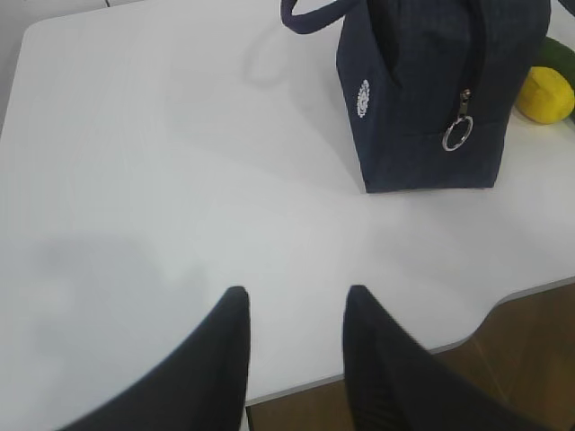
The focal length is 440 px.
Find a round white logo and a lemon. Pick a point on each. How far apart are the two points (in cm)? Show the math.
Round white logo: pixel (364, 92), depth ≈ 40.7 cm
Lemon: pixel (545, 101), depth ≈ 44.4 cm
Difference across the image ≈ 18.6 cm
Depth difference = 44.4 − 40.7 = 3.7 cm
Distance = √(difference across the image² + depth difference²) = √(18.6² + 3.7²) = 19.0 cm
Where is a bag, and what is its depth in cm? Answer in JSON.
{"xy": [432, 71], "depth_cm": 30.8}
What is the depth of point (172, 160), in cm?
46.6
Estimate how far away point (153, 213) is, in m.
0.42
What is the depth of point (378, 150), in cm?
37.8
